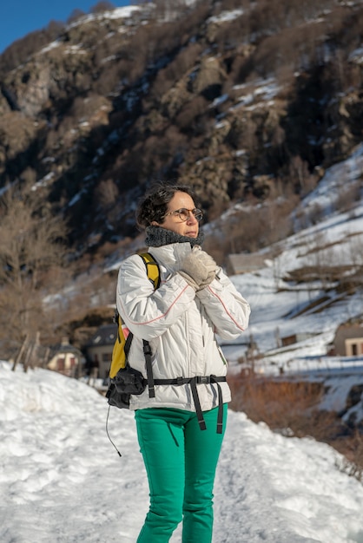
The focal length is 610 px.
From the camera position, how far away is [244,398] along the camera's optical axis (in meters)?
28.0

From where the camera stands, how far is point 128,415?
33.5ft

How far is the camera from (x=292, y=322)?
4706 cm

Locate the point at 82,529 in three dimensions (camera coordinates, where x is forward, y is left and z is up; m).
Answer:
(4.11, 0.66, -1.74)

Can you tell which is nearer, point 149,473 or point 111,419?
point 149,473

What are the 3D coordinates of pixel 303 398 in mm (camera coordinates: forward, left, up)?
(28859, -5779, -6026)

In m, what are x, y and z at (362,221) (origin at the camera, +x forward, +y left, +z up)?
(66.19, -19.67, 5.42)

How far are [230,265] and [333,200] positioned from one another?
794 inches

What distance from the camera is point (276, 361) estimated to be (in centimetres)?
3825

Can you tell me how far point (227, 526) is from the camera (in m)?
4.43

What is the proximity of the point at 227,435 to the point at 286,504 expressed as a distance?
392 cm

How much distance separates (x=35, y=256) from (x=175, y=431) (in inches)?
903

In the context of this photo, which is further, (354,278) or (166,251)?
(354,278)

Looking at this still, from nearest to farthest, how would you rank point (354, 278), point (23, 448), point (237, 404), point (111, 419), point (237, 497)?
point (237, 497), point (23, 448), point (111, 419), point (237, 404), point (354, 278)

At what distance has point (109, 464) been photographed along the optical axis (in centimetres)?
645

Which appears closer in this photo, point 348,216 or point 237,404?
point 237,404

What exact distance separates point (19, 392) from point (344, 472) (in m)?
4.73

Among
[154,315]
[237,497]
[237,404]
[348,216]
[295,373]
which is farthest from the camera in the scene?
[348,216]

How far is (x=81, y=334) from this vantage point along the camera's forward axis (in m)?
52.5

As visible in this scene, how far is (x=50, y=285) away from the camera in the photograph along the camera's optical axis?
88.3ft

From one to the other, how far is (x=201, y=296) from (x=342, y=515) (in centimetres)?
348

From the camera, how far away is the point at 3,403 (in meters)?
7.92

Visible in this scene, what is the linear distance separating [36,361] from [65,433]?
8673 millimetres
